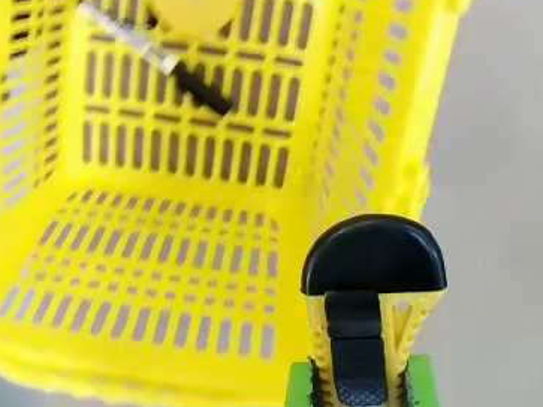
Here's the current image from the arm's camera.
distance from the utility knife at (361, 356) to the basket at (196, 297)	0.211 meters
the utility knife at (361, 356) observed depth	0.126 meters
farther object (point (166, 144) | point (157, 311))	Point (166, 144)
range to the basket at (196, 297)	0.325 meters
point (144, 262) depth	0.344 meters
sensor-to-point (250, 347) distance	0.295 meters
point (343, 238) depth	0.122 meters
